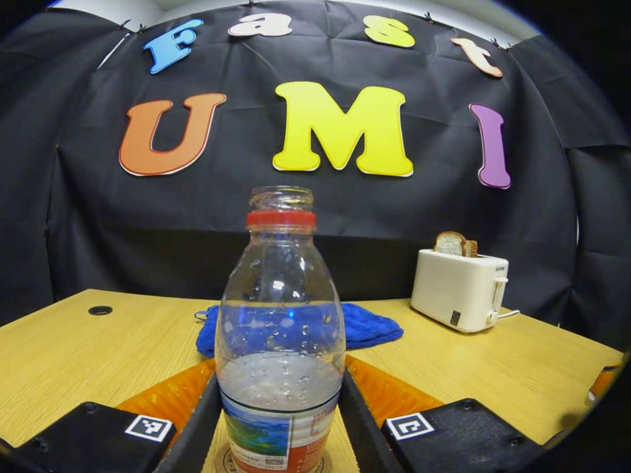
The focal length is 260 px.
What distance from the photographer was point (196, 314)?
41.5 centimetres

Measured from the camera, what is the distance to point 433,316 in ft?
1.49

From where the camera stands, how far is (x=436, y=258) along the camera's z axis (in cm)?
47.8

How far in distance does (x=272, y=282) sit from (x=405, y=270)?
1.838ft

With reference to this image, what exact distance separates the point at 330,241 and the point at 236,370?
18.27 inches

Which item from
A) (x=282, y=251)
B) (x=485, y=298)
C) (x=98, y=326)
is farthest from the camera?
(x=485, y=298)

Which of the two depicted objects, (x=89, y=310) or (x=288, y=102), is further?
(x=288, y=102)

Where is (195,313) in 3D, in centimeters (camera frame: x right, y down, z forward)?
(-21.8, 15.9, 41.2)

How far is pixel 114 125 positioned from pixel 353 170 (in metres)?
0.67

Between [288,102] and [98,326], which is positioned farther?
[288,102]

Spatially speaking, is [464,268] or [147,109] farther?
[147,109]

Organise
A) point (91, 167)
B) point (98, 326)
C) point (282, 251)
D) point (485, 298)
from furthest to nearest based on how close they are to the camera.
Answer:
point (91, 167) → point (485, 298) → point (98, 326) → point (282, 251)

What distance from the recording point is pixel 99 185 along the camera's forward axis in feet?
1.55

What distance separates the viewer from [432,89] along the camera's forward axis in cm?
59.5

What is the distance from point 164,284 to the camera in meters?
0.51

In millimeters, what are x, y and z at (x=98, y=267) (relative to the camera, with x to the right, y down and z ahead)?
(-560, 81, 487)

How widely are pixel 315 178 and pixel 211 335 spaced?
41.2 centimetres

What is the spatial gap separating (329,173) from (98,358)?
1.871 feet

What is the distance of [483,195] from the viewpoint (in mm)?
586

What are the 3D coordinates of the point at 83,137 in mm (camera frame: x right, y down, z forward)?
(-643, -353, 452)

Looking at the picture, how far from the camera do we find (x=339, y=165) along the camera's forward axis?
0.55 metres

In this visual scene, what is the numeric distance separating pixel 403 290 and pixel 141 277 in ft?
2.11

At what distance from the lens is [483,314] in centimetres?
37.1
